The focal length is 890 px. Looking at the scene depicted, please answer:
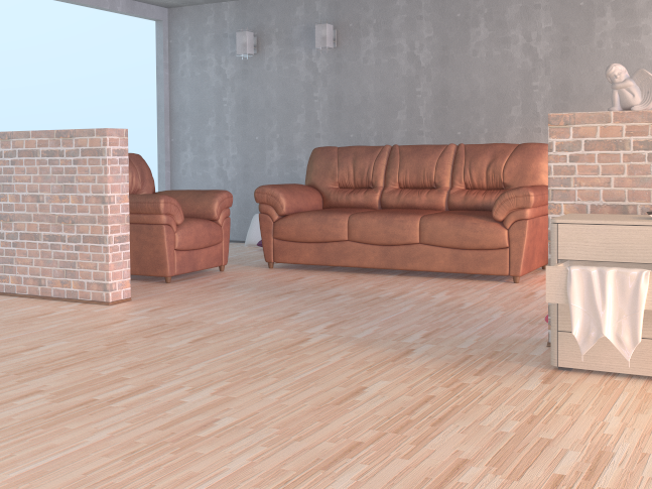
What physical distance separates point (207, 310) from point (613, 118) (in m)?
2.45

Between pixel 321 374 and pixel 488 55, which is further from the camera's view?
pixel 488 55

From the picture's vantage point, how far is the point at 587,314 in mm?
3412

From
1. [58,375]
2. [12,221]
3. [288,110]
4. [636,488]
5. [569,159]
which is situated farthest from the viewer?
[288,110]

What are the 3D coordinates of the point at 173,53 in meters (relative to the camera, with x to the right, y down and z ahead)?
(-1.62, -2.02, 9.32)

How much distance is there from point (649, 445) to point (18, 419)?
2010 mm

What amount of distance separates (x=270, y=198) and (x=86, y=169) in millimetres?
1925

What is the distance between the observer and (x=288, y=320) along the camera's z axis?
15.8ft

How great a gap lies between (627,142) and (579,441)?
5.28 ft

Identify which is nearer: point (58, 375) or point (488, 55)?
point (58, 375)

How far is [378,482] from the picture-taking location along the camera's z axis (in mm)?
2452

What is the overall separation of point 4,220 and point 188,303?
54.1 inches

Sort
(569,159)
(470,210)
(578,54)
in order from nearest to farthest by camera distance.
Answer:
(569,159) → (470,210) → (578,54)

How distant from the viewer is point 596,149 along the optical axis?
13.1 feet

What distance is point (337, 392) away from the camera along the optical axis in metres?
3.36

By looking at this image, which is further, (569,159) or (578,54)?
(578,54)

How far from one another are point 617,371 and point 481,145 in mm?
3663

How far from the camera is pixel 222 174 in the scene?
30.1 feet

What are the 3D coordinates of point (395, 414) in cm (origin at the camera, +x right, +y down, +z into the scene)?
(23, 57, 308)

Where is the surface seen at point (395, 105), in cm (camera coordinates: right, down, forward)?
(64, -129, 827)

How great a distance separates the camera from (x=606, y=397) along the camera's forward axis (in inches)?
130

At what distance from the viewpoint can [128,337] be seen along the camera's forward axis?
14.3 feet

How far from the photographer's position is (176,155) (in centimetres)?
941
